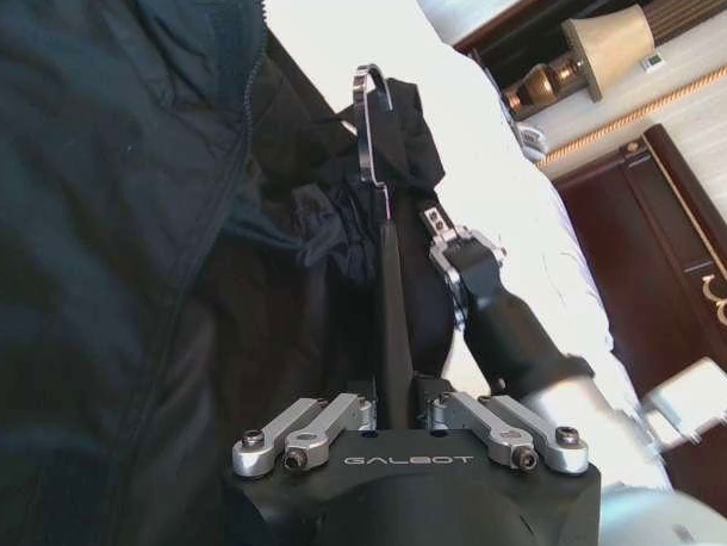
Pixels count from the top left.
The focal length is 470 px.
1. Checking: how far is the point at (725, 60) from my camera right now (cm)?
222
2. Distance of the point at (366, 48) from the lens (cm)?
79
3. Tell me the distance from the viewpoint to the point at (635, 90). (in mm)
2441
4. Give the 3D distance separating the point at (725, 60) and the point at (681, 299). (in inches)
51
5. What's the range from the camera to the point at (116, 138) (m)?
0.28
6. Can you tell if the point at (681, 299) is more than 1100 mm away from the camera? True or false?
true
